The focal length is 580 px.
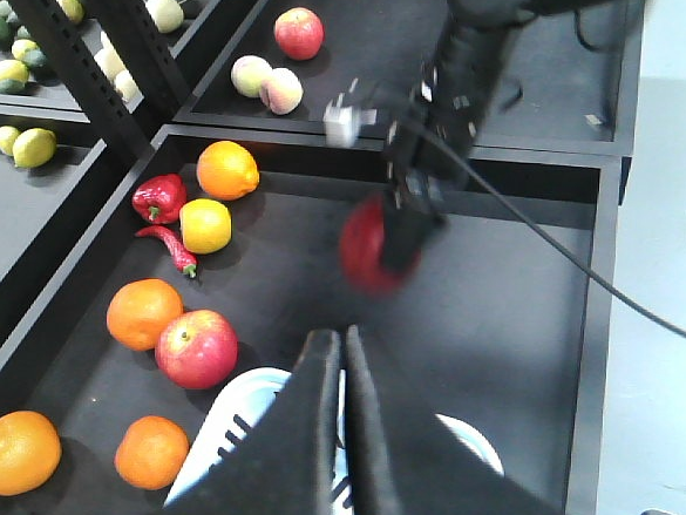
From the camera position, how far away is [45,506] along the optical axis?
71.7 centimetres

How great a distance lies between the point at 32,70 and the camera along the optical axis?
1.312 m

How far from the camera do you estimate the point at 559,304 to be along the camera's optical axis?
706 mm

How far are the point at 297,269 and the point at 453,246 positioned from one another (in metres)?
0.225

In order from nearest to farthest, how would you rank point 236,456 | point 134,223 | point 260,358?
point 236,456 → point 260,358 → point 134,223

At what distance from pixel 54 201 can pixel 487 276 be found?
2.276 feet

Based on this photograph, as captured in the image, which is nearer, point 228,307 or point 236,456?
point 236,456

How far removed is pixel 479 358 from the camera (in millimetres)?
692

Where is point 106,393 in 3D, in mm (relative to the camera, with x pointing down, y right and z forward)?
(181, -316, 787)

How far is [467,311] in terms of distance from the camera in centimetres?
73.0

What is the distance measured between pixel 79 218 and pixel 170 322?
0.333 m

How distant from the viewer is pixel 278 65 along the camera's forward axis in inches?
45.26

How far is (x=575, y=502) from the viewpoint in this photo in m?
0.529

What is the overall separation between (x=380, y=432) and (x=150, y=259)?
0.886m

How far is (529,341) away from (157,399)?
0.475 meters

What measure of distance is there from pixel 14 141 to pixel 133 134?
0.329 m

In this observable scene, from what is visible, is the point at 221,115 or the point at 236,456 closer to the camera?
the point at 236,456

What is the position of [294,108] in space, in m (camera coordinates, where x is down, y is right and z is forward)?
(-0.277, -0.088, 1.058)

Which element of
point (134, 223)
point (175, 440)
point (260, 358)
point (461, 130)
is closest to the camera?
point (461, 130)

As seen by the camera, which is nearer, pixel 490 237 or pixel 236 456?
pixel 236 456

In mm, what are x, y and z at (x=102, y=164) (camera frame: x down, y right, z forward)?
(-161, -416, 996)

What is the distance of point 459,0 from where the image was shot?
1.323 feet

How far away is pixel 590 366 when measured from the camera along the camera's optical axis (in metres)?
0.587
